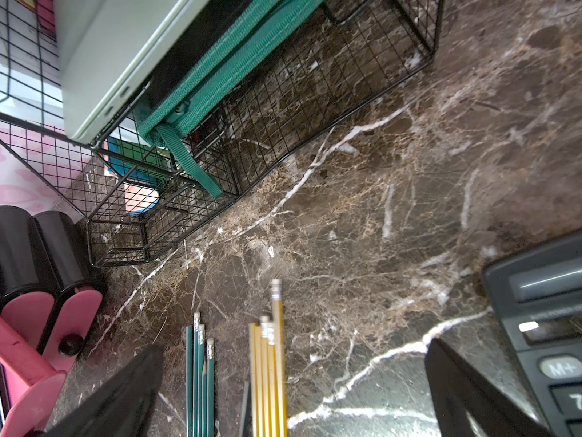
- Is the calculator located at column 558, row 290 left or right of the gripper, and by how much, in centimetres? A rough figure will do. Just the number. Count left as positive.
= -14
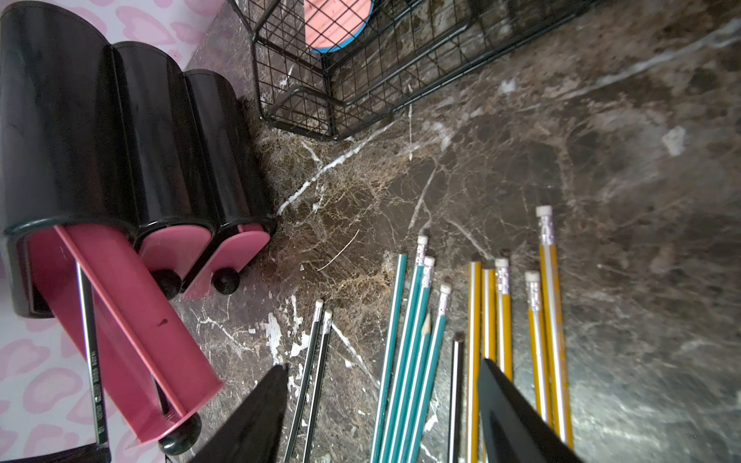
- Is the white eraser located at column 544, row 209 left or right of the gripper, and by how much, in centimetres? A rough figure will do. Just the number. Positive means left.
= -9
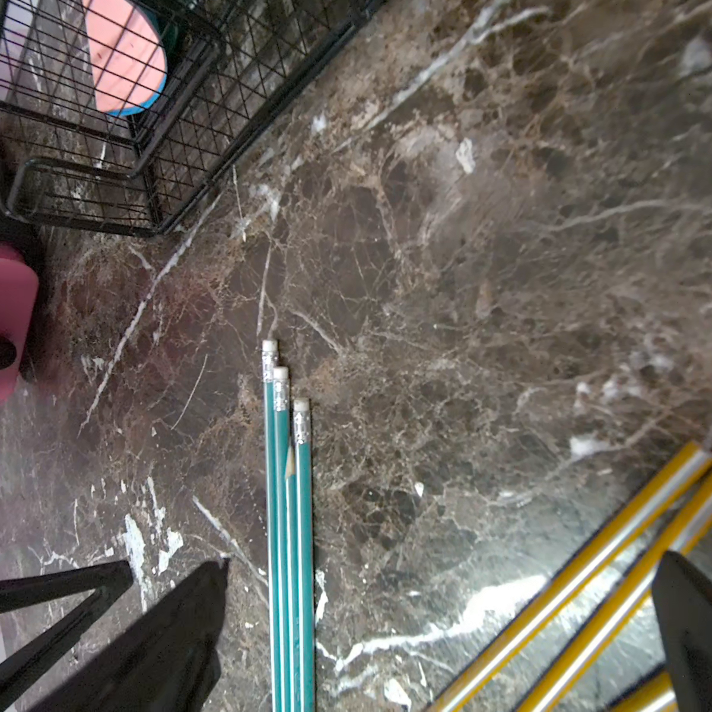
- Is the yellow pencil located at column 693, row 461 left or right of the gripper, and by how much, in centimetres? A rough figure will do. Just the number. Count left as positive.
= -7
